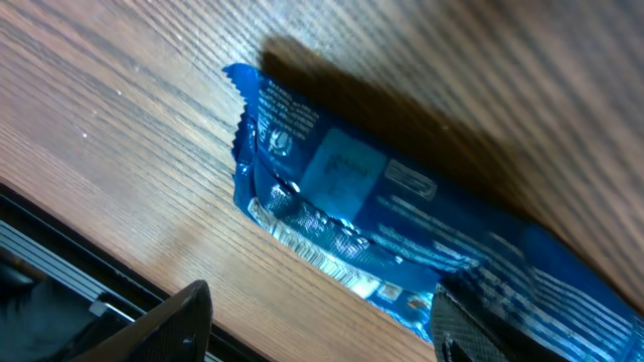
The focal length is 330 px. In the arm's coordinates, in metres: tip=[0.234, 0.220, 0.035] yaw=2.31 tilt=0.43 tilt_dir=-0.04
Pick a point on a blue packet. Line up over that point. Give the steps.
Blue packet: pixel (382, 221)
Spot straight below the gripper: (333, 255)
Gap right in the picture ≈ 0.013 m
Gap up in the picture ≈ 0.017 m
Picture right, in the arm's axes = (cos(yaw), sin(yaw)) = (cos(2.31), sin(2.31)) = (-0.674, 0.739)
Picture up, in the arm's axes = (-sin(yaw), cos(yaw)) = (-0.739, -0.674)
Move = gap right * picture right + gap up * picture up = 0.013 * (-0.674, 0.739) + 0.017 * (-0.739, -0.674) = (-0.021, -0.002) m
Goal = tip + move = (0.234, 0.220) + (-0.021, -0.002) = (0.213, 0.218) m
Distance to move = sqrt((-0.021)^2 + (-0.002)^2) = 0.021 m
Lined up already (within 0.02 m)? 0.021 >= 0.02, so no
